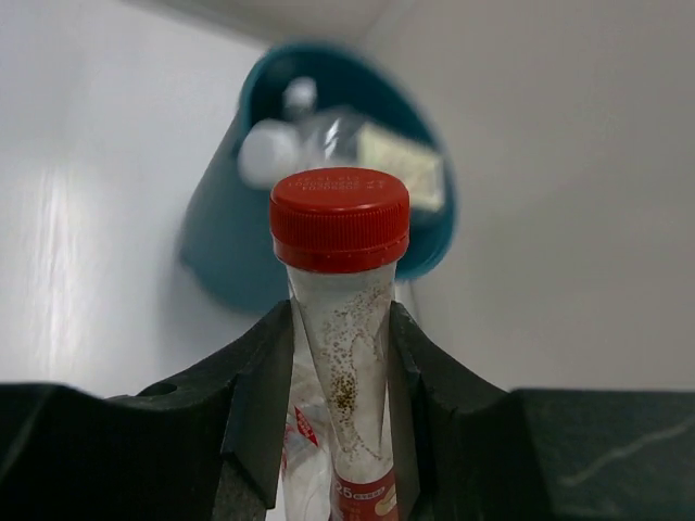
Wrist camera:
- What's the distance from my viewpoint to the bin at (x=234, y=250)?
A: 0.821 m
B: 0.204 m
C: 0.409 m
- C: 0.409 m
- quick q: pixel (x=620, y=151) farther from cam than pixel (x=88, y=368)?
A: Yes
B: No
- A: Yes
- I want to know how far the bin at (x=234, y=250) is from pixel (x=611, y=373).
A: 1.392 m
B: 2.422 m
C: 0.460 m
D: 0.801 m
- C: 0.460 m
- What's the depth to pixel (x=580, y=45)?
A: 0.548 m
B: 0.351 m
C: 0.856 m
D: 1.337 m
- A: 0.548 m
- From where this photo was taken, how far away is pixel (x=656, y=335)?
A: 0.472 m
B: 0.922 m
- A: 0.472 m
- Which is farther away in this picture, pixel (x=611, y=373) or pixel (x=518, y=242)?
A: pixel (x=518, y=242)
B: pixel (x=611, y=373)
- A: pixel (x=518, y=242)
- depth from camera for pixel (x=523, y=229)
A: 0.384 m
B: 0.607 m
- B: 0.607 m
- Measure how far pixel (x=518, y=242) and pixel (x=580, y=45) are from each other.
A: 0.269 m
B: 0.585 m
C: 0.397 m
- A: 0.269 m
